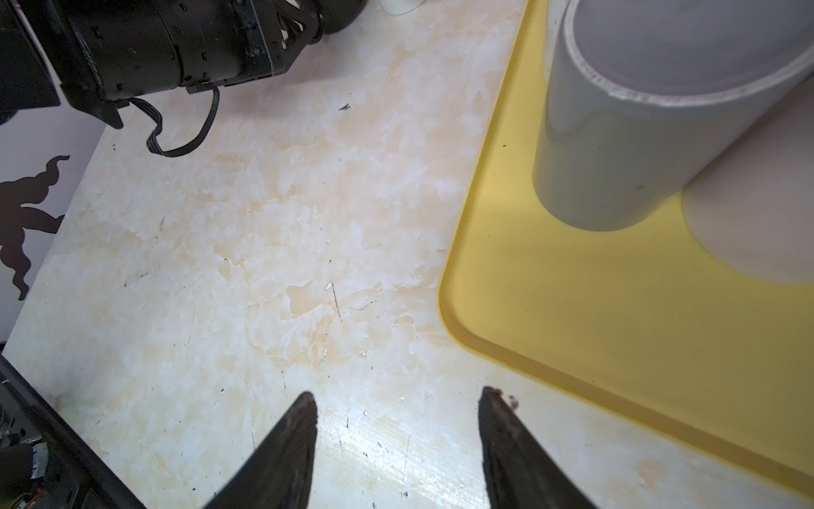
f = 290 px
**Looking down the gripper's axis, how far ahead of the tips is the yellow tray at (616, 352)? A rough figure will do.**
~60 millimetres

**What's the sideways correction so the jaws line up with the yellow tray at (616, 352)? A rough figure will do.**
133 millimetres right

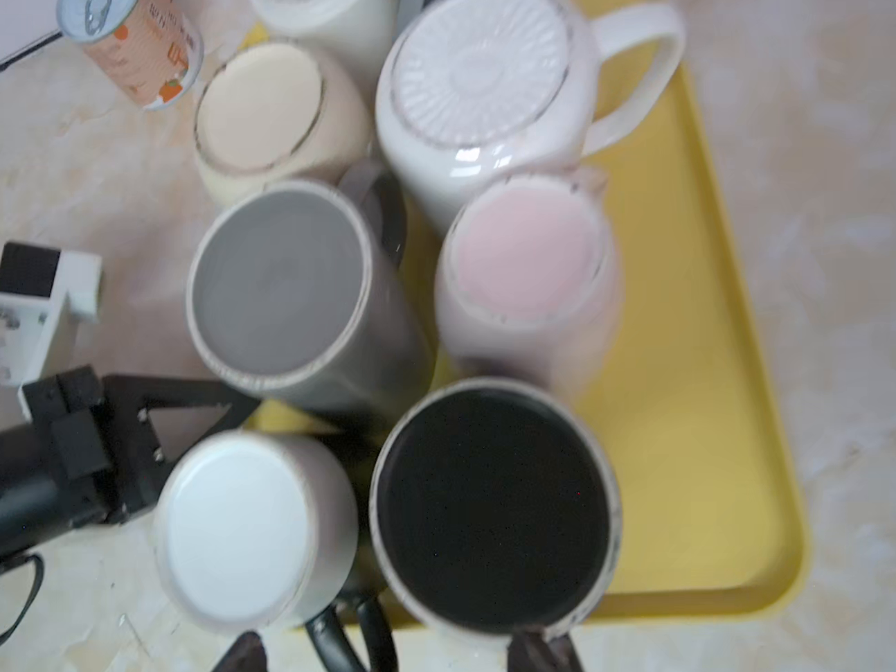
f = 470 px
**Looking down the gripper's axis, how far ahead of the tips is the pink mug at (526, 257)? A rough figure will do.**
~94 millimetres

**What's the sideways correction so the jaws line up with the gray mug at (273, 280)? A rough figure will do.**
38 millimetres left

